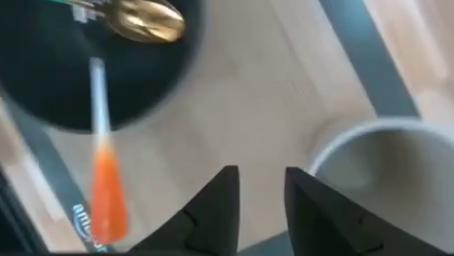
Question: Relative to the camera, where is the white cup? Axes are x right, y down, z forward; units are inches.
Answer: [5.0, 1.3, 10.1]

